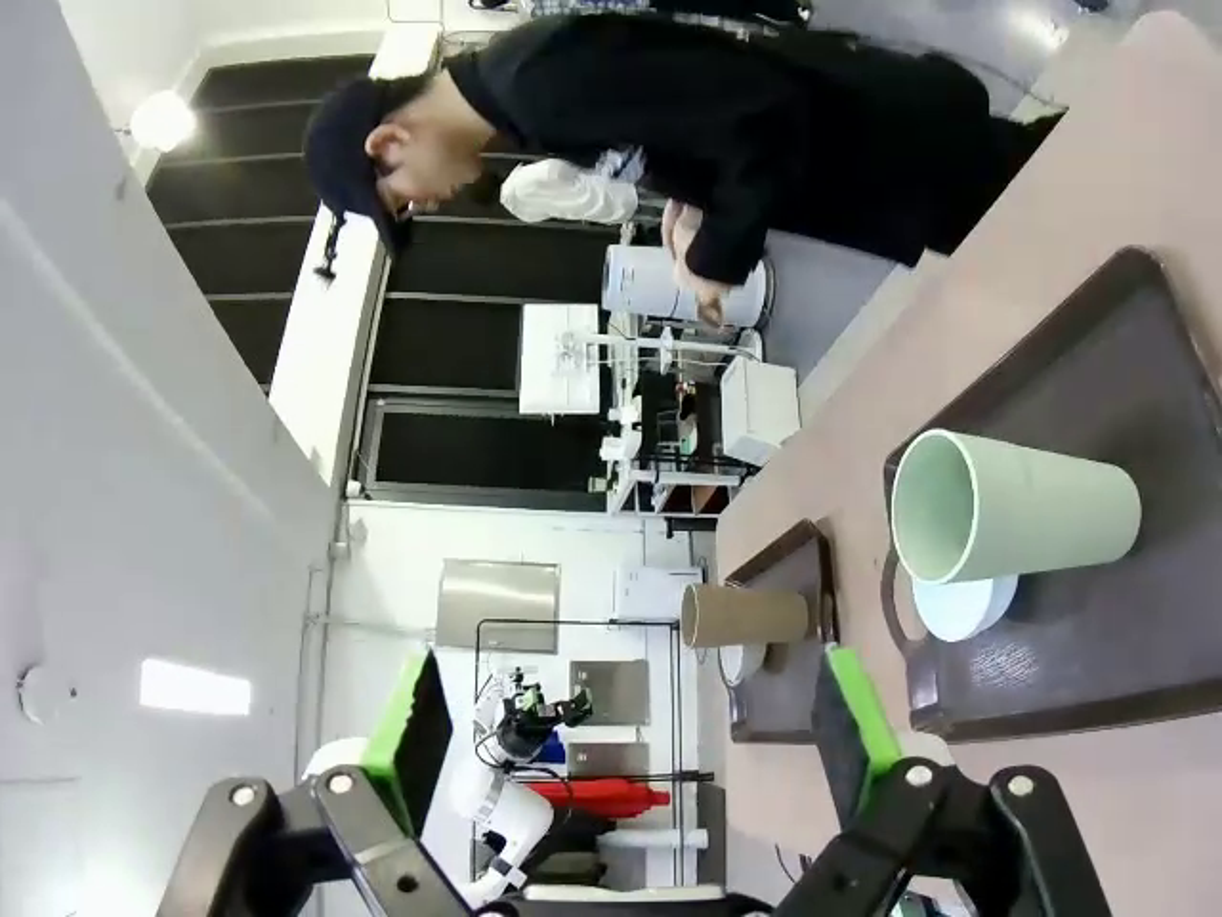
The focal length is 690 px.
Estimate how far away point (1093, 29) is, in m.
1.081
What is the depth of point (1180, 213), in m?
0.312
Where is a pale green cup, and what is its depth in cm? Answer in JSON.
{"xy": [982, 507], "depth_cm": 31.5}
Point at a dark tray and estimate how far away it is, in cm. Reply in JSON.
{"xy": [1114, 644], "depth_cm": 37.0}
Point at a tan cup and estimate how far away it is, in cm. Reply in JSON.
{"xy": [722, 616], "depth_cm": 84.1}
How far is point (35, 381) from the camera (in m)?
1.263
